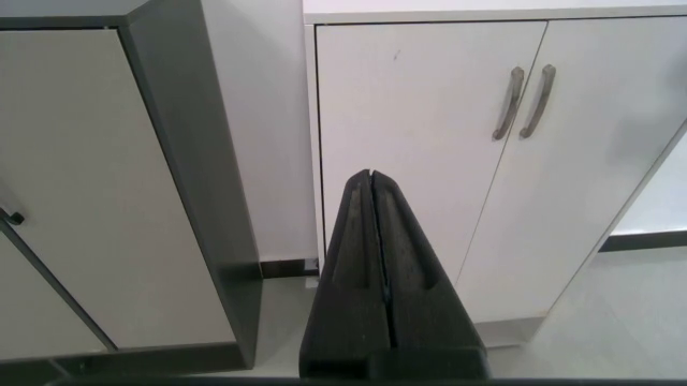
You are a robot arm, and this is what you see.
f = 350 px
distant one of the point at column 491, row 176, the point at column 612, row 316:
The point at column 612, row 316.
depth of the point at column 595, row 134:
47 cm.
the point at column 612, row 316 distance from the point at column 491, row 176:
62 cm.
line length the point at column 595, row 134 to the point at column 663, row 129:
9 cm.
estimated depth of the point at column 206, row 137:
52 cm.
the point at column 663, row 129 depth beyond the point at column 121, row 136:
9 cm.
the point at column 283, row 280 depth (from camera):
90 cm.
